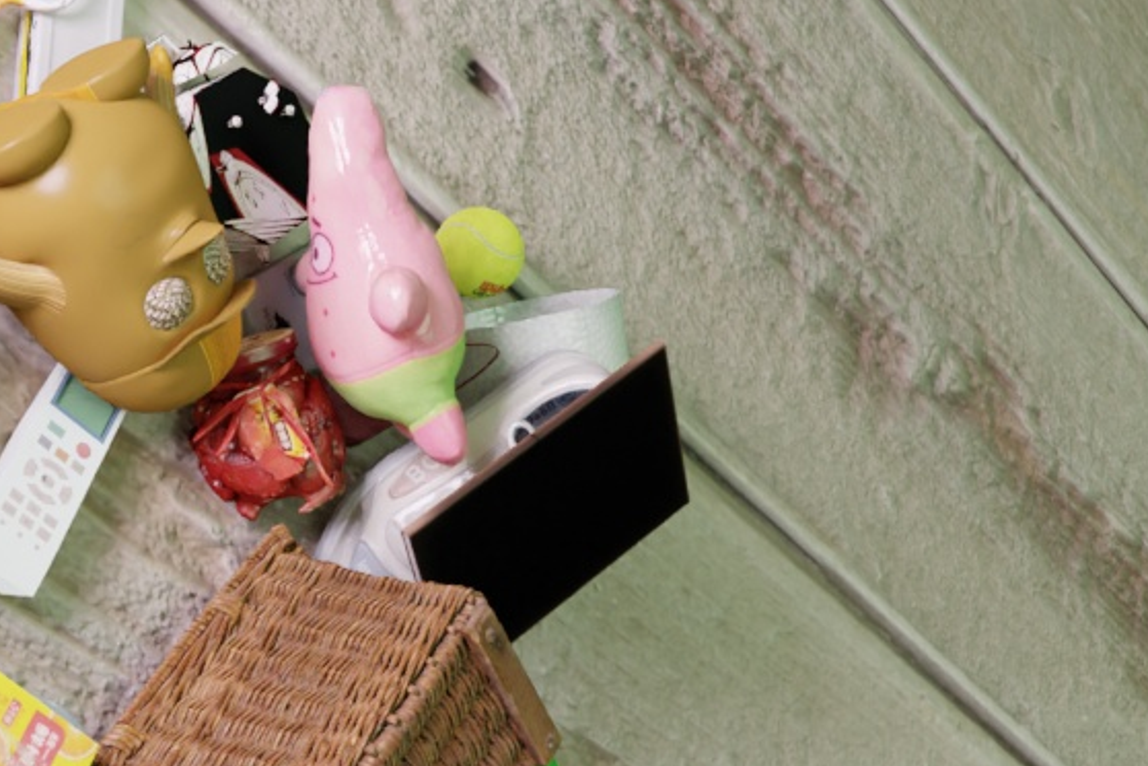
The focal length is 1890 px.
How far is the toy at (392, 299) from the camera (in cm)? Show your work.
Edge pixels: (358, 86), (442, 464)
Physical size ≈ 23.7 cm
Apparent size = √((442 - 358)² + (464 - 86)²) = 387 px
Depth = focal length × physical size / apparent size = 1890 × 23.7 / 387 = 115.7 cm
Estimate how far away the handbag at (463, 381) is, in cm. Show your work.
Edge pixels: (343, 430), (502, 349)
Physical size ≈ 11.8 cm
Apparent size = √((502 - 343)² + (430 - 349)²) = 178 px
Depth = focal length × physical size / apparent size = 1890 × 11.8 / 178 = 125.3 cm
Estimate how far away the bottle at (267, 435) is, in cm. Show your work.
Edge pixels: (255, 335), (255, 518)
Physical size ≈ 11.2 cm
Apparent size = 518 - 335 = 183 px
Depth = focal length × physical size / apparent size = 1890 × 11.2 / 183 = 115.7 cm
